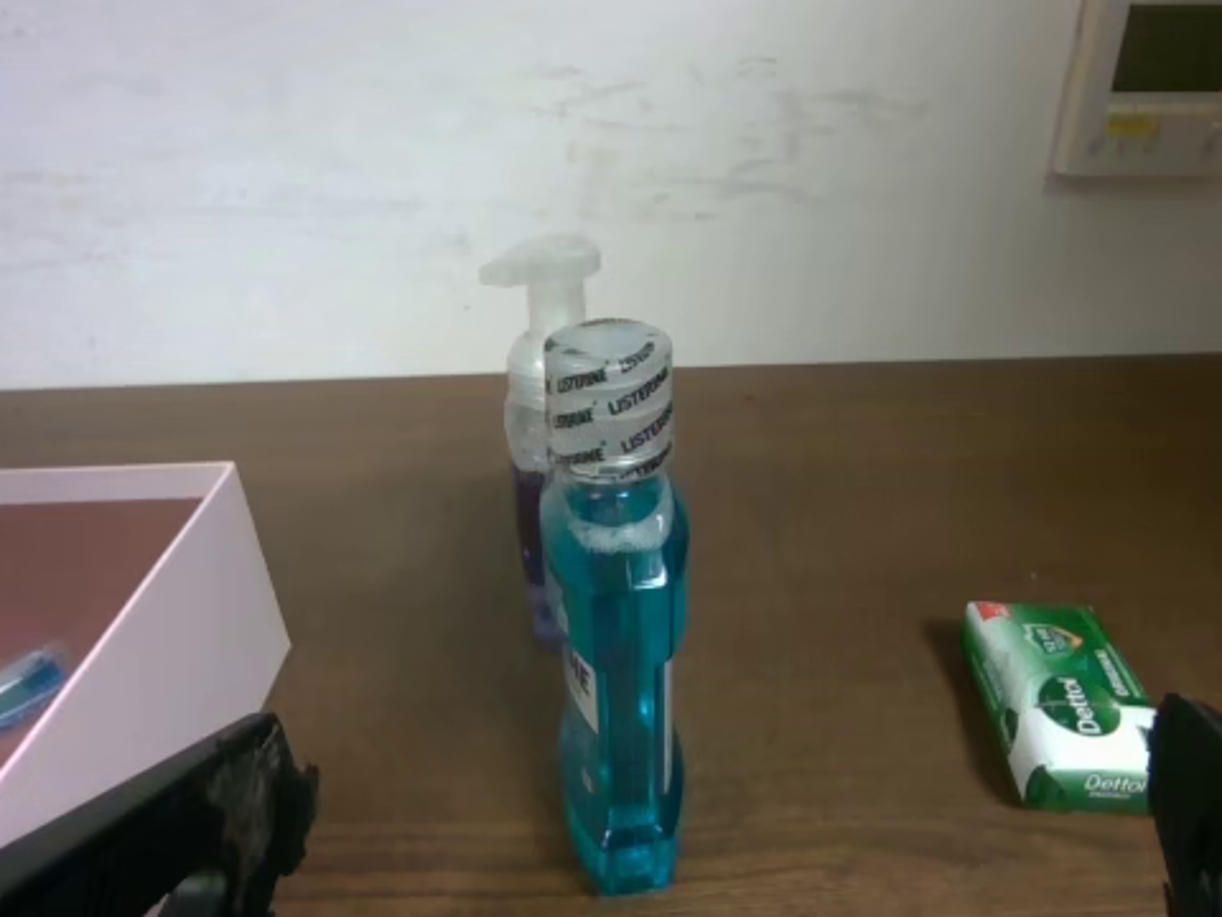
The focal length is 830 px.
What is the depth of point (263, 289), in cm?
58.1
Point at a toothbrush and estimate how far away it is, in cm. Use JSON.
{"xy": [8, 699], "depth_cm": 31.4}
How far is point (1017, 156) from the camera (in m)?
0.593
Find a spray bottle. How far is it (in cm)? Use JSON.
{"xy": [551, 263], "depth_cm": 58.7}
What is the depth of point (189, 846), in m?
0.074
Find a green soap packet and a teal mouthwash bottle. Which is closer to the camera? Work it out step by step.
Green soap packet: at (1070, 709), depth ≈ 28.9 cm
Teal mouthwash bottle: at (612, 508), depth ≈ 20.4 cm
Depths: 20.4 < 28.9
Closer to the camera: teal mouthwash bottle
